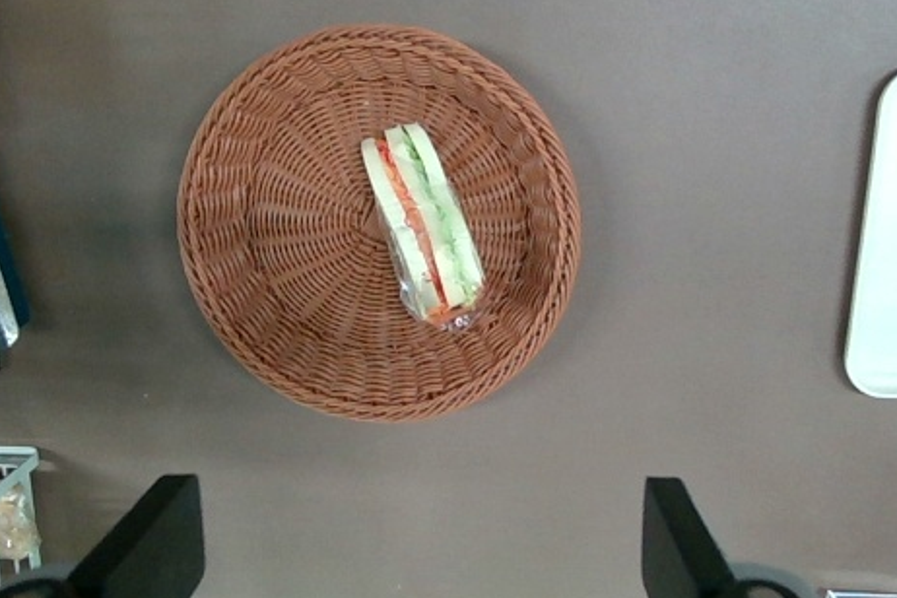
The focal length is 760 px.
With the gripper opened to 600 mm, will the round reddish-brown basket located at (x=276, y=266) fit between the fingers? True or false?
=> True
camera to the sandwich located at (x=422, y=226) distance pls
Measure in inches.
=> Approximately 19.8 in.
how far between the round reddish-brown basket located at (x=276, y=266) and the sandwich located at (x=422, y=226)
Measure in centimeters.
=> Around 15.9 cm.
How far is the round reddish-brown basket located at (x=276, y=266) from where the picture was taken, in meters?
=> About 0.598 m from the camera.
